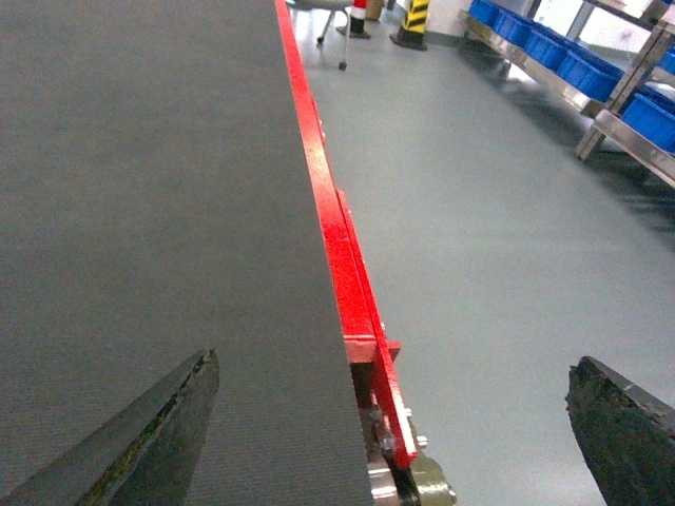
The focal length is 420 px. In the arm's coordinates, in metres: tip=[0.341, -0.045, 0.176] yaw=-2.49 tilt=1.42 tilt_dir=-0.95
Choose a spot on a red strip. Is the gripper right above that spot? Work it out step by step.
Red strip: pixel (326, 233)
Going straight down, the gripper lands: below the picture
Gap right in the picture ≈ 0.007 m
Gap up in the picture ≈ 0.319 m
Picture right, in the arm's axes = (cos(yaw), sin(yaw)) = (cos(-2.49), sin(-2.49)) = (-0.795, -0.606)
Picture up, in the arm's axes = (-sin(yaw), cos(yaw)) = (0.606, -0.795)
Move = gap right × picture right + gap up × picture up = 0.007 × (-0.795, -0.606) + 0.319 × (0.606, -0.795) = (0.188, -0.258) m
New position = tip + move = (0.341, -0.045) + (0.188, -0.258) = (0.529, -0.303) m
Length of the move = √(0.188² + (-0.258)²) = 0.319 m
Lined up (within 0.02 m)? 0.319 ≥ 0.02, so no
